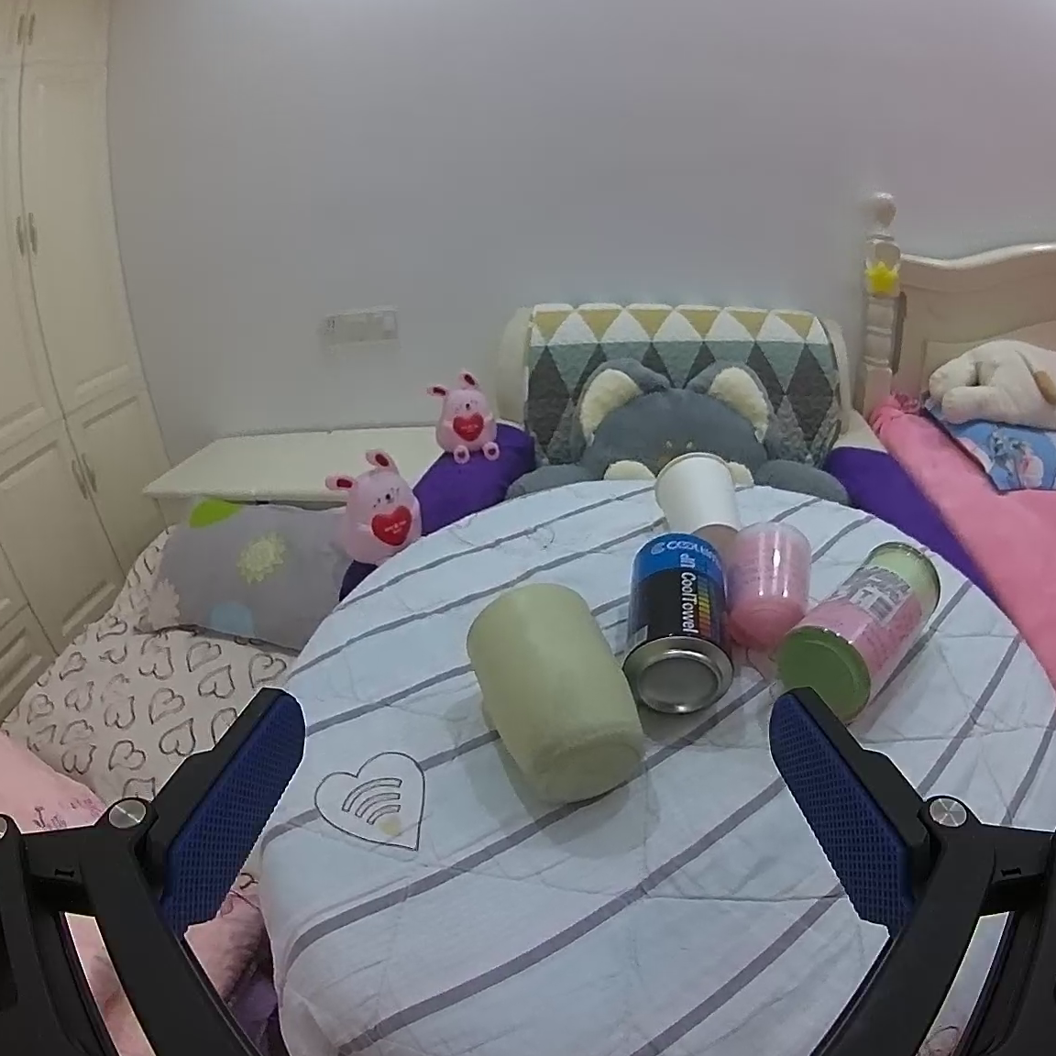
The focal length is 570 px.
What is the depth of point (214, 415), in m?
1.617
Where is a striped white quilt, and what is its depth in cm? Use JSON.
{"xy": [654, 946], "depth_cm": 19.4}
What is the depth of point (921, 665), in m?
0.312
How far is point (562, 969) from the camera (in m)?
0.188
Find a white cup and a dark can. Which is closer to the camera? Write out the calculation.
White cup: at (695, 483), depth ~ 44.7 cm
Dark can: at (680, 669), depth ~ 29.6 cm
Depths: 29.6 < 44.7
Answer: dark can
